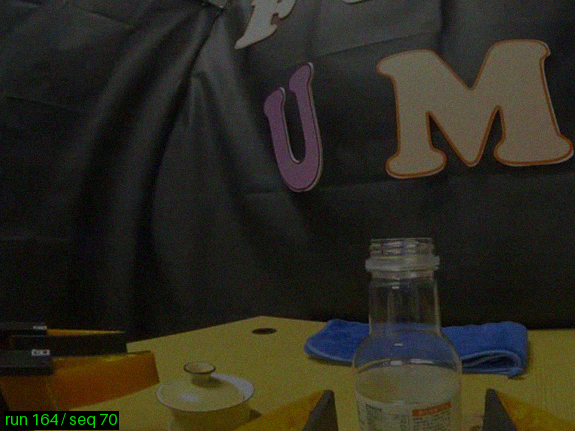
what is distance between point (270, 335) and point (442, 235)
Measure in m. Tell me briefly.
Straight-line distance, point (270, 335) to point (442, 235): 0.438 m.
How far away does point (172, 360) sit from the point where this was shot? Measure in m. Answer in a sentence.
Relative to the camera, point (172, 360) sits at a depth of 0.563 m.
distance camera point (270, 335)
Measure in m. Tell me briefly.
The distance between the lens and point (270, 335) is 0.728 m.
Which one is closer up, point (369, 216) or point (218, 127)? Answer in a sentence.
When point (369, 216) and point (218, 127) are compared by distance to the camera, the closer is point (369, 216).
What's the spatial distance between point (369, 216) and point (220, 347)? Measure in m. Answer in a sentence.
The actual distance between point (369, 216) and point (220, 347) is close to 0.438 m.
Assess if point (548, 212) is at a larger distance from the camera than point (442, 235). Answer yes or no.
no
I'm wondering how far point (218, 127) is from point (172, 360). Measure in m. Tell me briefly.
The distance of point (172, 360) from point (218, 127) is about 0.832 m.
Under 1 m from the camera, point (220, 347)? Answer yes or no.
yes
